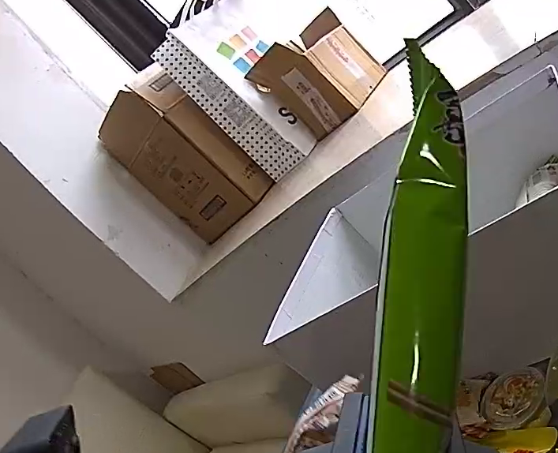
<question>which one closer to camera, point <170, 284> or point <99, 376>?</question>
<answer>Point <170, 284>.</answer>
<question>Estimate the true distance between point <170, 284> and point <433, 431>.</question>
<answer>106.8 centimeters.</answer>
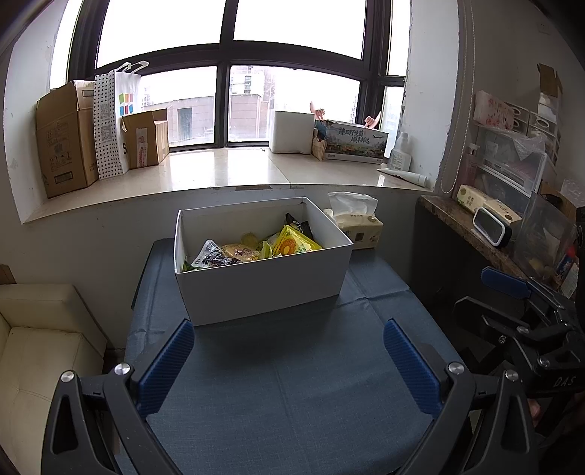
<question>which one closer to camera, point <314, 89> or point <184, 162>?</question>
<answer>Point <184, 162>.</answer>
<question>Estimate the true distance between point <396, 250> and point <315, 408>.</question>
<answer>71.4 centimeters.</answer>
